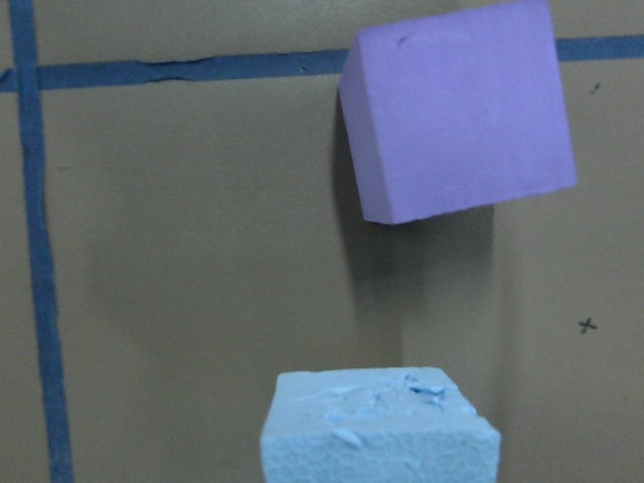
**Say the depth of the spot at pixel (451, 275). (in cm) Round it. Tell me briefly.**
The camera is 21 cm from the spot at pixel (451, 275).

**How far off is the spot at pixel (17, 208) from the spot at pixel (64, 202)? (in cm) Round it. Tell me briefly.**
Around 2 cm, point to point.

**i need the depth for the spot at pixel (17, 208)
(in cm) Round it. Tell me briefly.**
Estimated at 19 cm.

